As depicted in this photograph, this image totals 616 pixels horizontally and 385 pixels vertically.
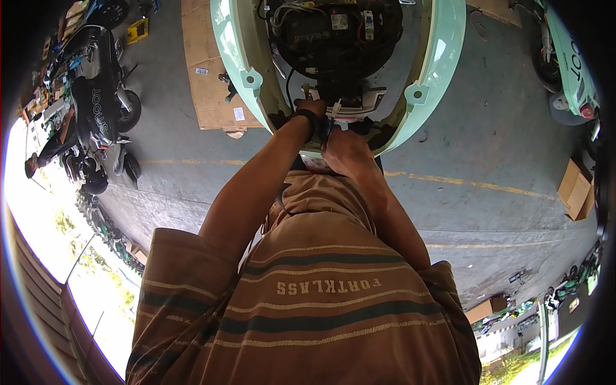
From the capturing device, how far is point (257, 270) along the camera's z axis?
22.5 cm

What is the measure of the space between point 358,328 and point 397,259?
0.135 metres

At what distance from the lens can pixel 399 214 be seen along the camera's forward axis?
0.302 metres

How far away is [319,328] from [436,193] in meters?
1.582

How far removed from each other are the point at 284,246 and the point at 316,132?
0.729 feet

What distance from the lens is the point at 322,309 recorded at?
0.169 m

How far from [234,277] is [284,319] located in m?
0.091

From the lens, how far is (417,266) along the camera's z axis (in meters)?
0.276

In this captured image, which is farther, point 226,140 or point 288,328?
point 226,140

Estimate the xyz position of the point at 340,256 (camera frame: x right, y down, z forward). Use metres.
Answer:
(0.041, 0.083, 0.240)

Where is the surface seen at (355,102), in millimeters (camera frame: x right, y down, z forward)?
(142, -271, 553)

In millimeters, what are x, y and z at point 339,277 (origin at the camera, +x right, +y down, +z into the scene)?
(35, 100, 211)

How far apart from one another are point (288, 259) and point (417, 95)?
312mm

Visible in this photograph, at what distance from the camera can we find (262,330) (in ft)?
0.463

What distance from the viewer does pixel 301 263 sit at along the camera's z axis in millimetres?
226

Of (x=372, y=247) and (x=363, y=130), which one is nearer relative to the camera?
(x=372, y=247)

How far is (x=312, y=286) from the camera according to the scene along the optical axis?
19.6cm

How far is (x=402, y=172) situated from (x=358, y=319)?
1379 mm

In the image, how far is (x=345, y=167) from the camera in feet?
1.034

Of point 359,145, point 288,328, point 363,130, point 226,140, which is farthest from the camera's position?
point 226,140

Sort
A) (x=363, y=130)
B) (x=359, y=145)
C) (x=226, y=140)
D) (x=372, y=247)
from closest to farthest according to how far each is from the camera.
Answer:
(x=372, y=247) → (x=359, y=145) → (x=363, y=130) → (x=226, y=140)

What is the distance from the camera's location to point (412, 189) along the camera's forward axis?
1.404 meters

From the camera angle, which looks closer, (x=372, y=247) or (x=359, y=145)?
(x=372, y=247)
